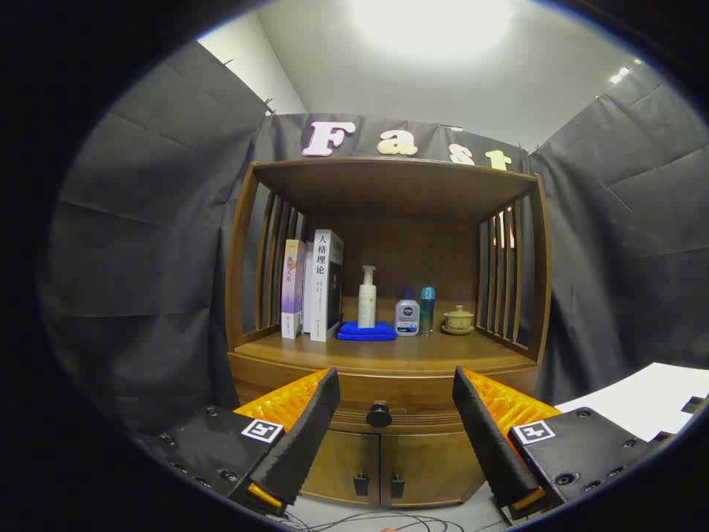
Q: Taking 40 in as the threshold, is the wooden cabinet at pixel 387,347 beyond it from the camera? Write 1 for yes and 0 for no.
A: 0
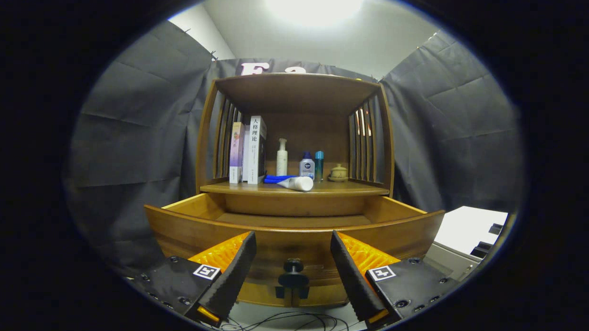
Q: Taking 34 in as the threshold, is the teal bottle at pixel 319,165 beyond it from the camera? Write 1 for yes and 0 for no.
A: 0
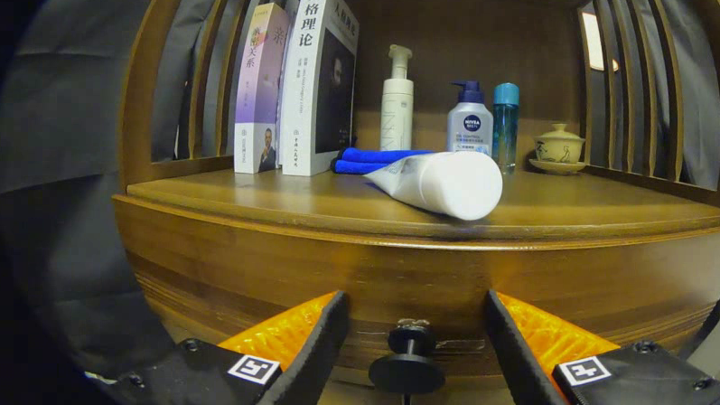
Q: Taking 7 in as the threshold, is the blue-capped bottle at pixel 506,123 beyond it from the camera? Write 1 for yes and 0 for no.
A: 1
